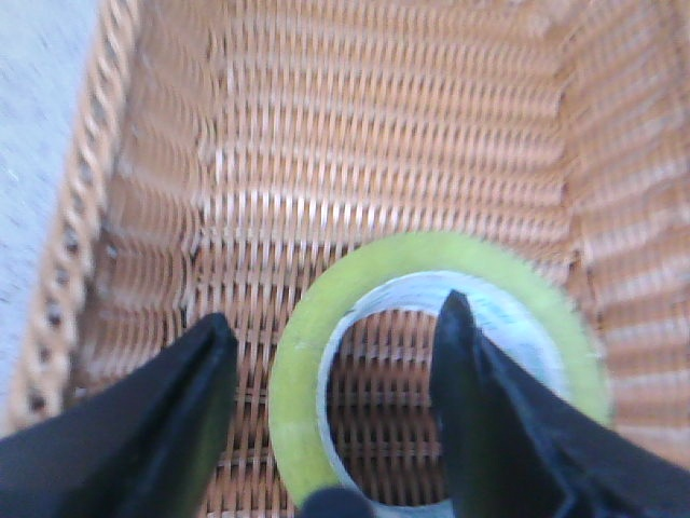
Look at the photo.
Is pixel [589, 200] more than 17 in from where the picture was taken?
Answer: no
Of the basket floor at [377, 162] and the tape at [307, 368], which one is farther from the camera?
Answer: Looking at the tape at [307, 368] and the basket floor at [377, 162], the one further back is the basket floor.
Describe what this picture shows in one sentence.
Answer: A roll of yellow-green tape lies in a brown woven basket, with dark gripper fingers reaching in from the bottom of the view.
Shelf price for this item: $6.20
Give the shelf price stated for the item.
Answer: $6.20
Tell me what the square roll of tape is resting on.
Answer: The roll is round; it's resting on the basket's bottom.
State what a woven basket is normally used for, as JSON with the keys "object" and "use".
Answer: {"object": "woven basket", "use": "holding, storing or carrying things"}
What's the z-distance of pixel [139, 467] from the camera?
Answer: In this image, the depth of pixel [139, 467] is roughly 2.8 in.
